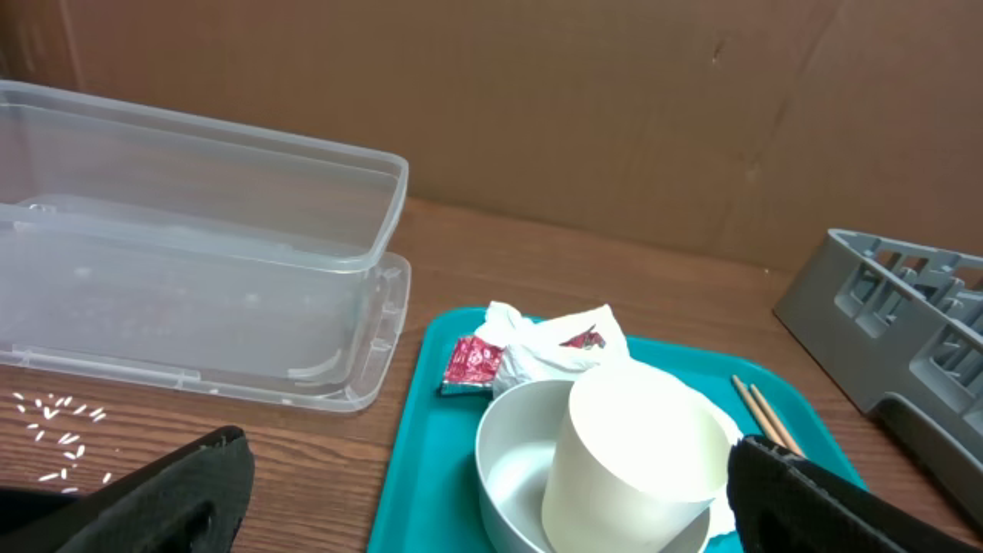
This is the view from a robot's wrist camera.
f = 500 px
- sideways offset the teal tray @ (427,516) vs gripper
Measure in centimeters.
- Left: 3 centimeters.
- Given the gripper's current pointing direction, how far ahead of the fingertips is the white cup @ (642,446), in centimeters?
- 9 centimeters.
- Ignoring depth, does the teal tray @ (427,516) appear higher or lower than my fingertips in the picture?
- Lower.
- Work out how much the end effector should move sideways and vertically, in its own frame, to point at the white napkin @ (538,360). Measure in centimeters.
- Right: 3 centimeters, down: 13 centimeters.
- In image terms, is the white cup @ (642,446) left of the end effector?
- No.
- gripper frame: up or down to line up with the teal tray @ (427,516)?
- Down.
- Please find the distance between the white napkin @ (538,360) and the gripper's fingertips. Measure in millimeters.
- 244 millimeters.
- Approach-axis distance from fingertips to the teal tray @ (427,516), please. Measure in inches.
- 4 inches.
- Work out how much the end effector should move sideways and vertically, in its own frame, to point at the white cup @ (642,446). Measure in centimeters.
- Right: 6 centimeters, down: 8 centimeters.
